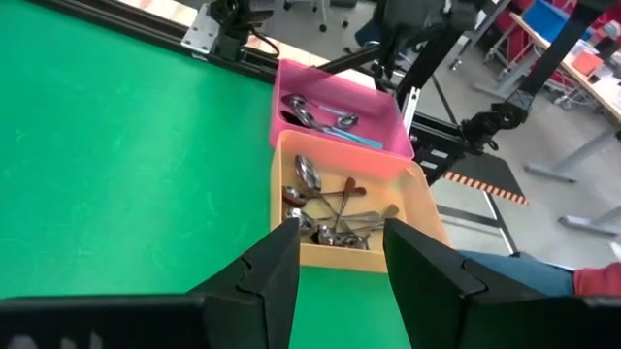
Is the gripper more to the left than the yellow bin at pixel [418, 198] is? yes
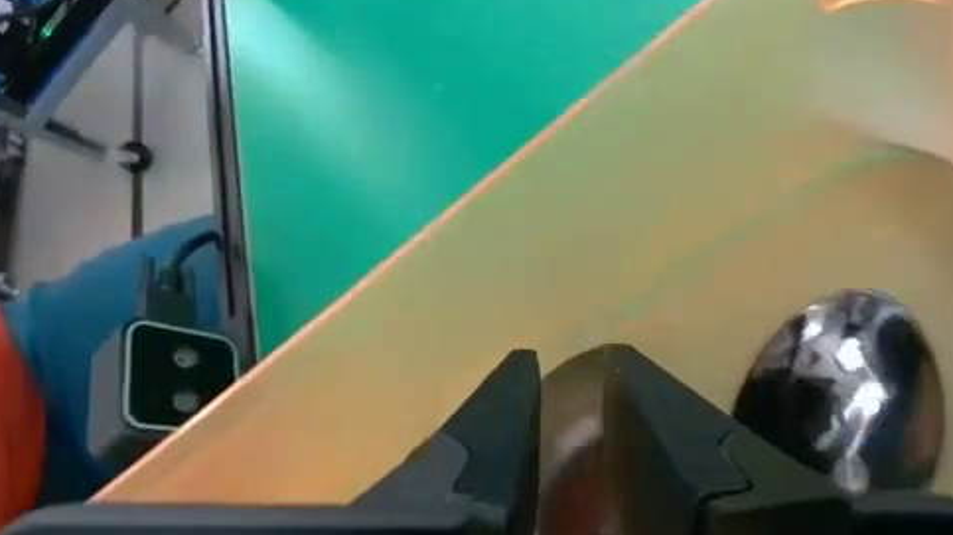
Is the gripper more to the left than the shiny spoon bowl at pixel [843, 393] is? yes
